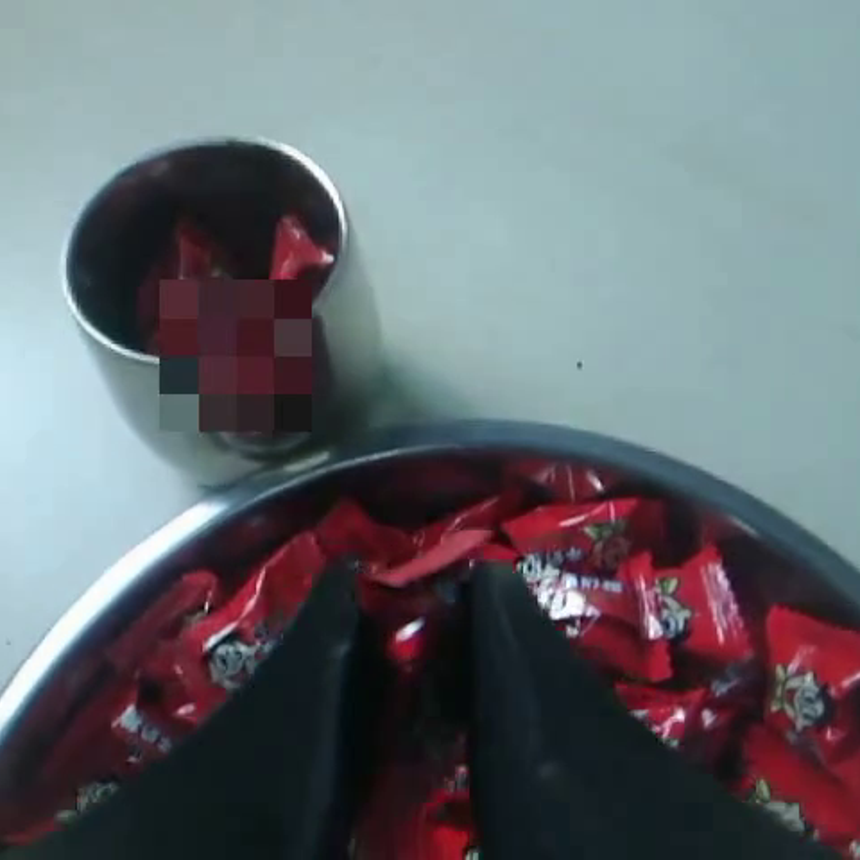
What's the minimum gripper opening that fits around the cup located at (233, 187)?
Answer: 2.5 in
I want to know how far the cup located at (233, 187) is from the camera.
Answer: 9.0 in
